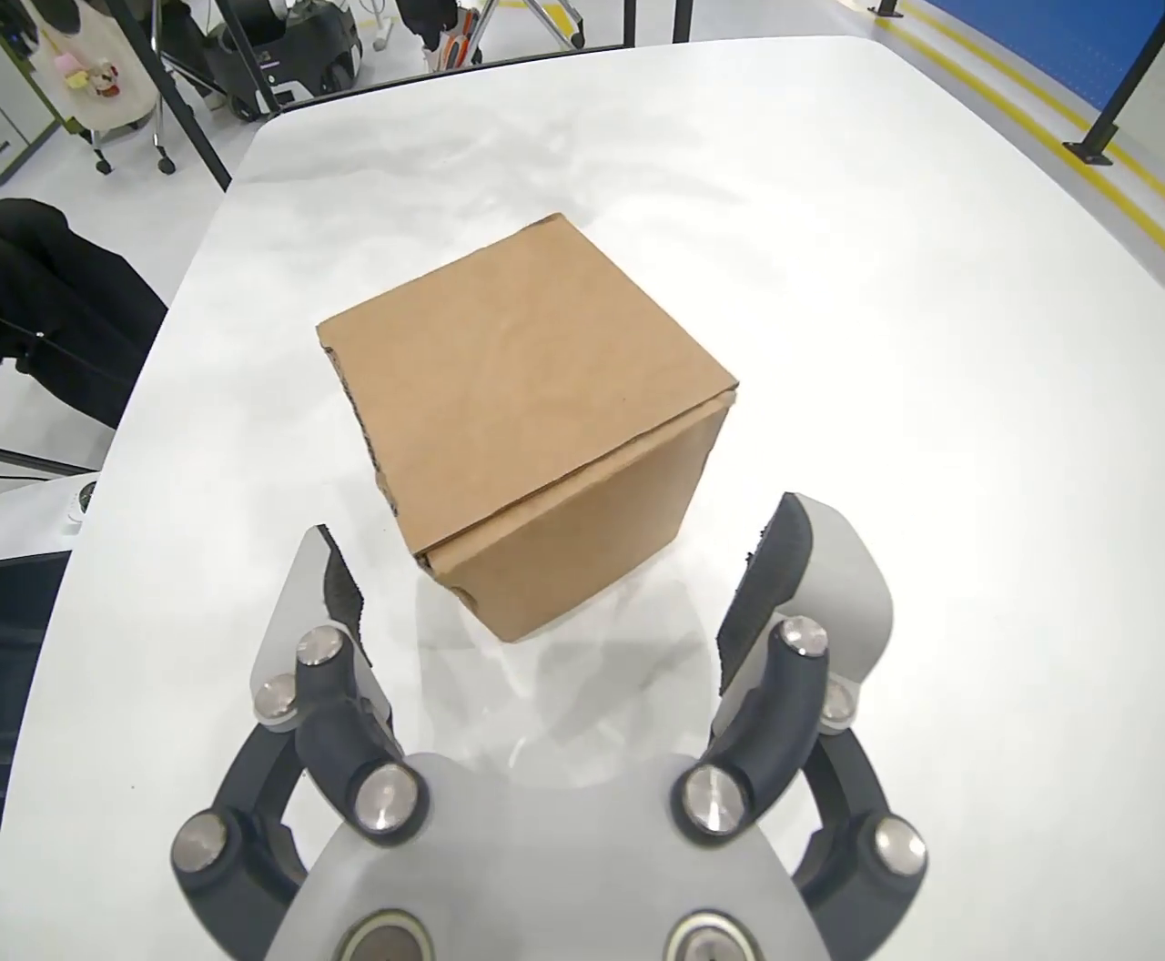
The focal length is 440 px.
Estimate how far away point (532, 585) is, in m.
0.12
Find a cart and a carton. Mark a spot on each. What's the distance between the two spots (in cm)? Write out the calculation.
Cart: at (291, 45), depth ≈ 147.5 cm
Carton: at (529, 427), depth ≈ 10.2 cm
Offset in the image plane ≈ 184.0 cm
Depth offset = 147.5 − 10.2 = 137.3 cm
Distance = √(offset in the image plane² + depth offset²) = √(184.0² + 137.3²) = 229.6 cm
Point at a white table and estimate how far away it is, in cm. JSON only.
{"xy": [912, 274], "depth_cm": 22.9}
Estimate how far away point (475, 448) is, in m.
0.10
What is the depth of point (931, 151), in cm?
28.5
